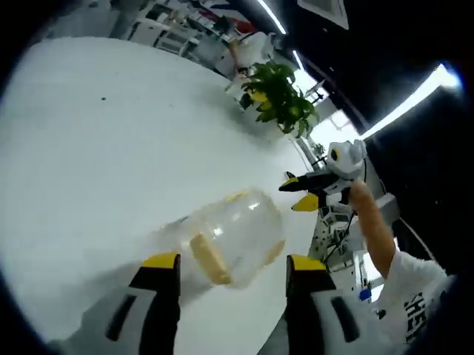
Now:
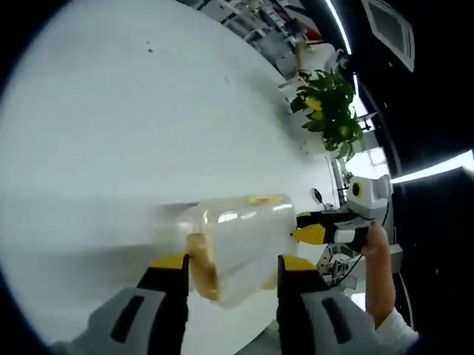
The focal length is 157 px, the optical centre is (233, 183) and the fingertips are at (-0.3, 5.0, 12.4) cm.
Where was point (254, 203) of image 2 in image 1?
[230, 200]
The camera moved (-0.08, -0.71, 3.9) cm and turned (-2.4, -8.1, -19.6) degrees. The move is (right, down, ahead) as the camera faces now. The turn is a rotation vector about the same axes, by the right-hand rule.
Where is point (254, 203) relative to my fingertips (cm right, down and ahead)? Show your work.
In image 1: (230, 200)
Lens distortion: small
Without the rotation = (230, 200) rotated by (2.4, 8.1, 19.6) degrees = (247, 195)
Shift in y = 195 - 203 = -8 px, too small to triangulate
Depth ≈ 16.9 cm
Right of the camera = (x - centre x) * depth / focal length = (254 - 233) * 16.9 / 157 = 2.3 cm
Down from the camera = (y - centre y) * depth / focal length = (203 - 183) * 16.9 / 157 = 2.2 cm
Offset = (right, down, depth) - fingertips = (2.3, 2.2, 16.9) - (-0.3, 5.0, 12.4) = (2.6, -2.8, 4.5) cm
Is that point where the fingertips would close? no
